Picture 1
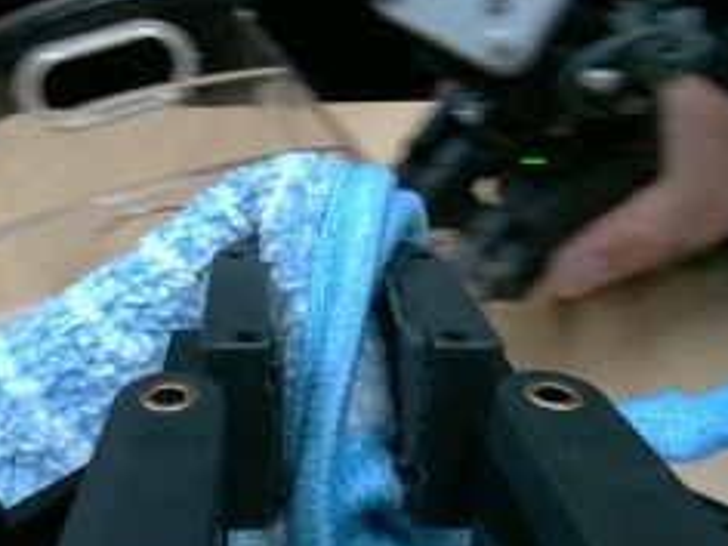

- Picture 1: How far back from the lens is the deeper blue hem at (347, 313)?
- 97 mm, roughly.
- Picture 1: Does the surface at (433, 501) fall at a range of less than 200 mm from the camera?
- yes
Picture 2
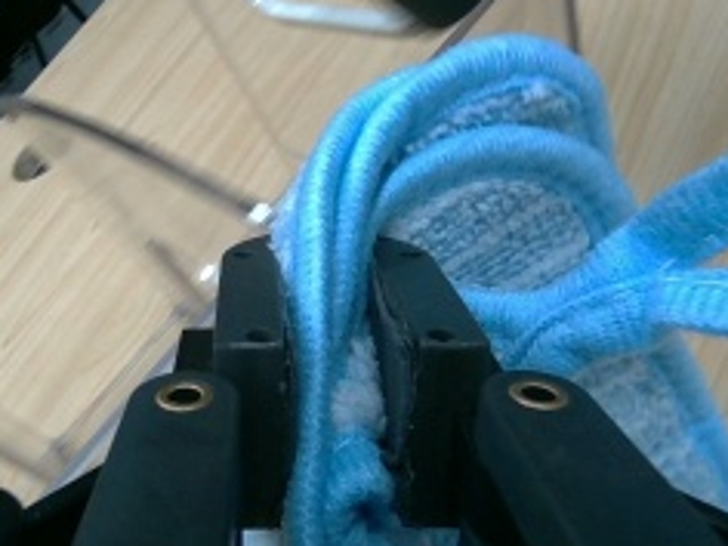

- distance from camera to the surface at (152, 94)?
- Estimated at 408 mm.
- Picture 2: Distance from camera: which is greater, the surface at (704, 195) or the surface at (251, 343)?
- The surface at (704, 195).
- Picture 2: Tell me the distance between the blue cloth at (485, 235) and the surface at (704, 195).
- About 32 mm.
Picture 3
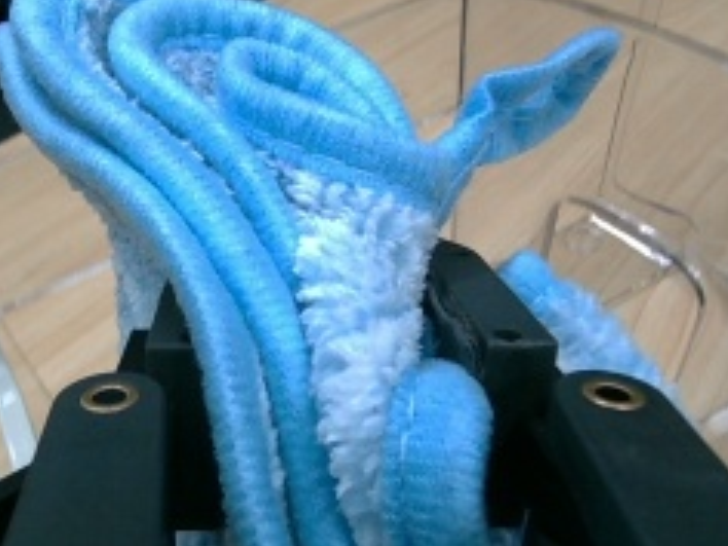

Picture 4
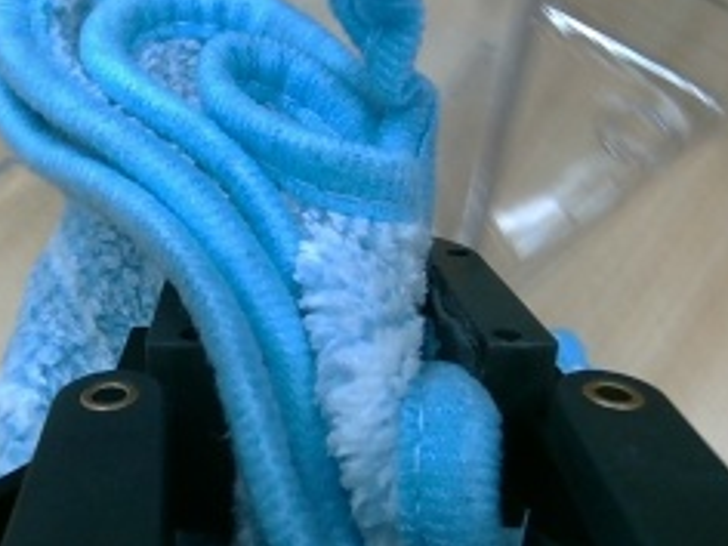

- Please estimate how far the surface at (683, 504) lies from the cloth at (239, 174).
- They're about 60 mm apart.
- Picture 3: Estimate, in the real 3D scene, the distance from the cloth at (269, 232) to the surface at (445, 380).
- About 28 mm, straight-line.
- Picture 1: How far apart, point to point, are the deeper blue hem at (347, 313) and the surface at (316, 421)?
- Looks like 16 mm.
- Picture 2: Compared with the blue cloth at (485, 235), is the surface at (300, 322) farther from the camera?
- no
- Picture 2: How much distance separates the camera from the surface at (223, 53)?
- Roughly 406 mm.
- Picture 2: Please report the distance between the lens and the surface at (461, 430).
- Depth: 81 mm.
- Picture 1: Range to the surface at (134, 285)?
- The depth is 116 mm.
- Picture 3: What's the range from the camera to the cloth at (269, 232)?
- The cloth at (269, 232) sits about 85 mm away.
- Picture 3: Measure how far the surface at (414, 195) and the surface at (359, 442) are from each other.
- About 36 mm.
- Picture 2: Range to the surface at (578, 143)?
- Somewhere near 116 mm.
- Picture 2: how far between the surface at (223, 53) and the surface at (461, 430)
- That's roughly 372 mm.
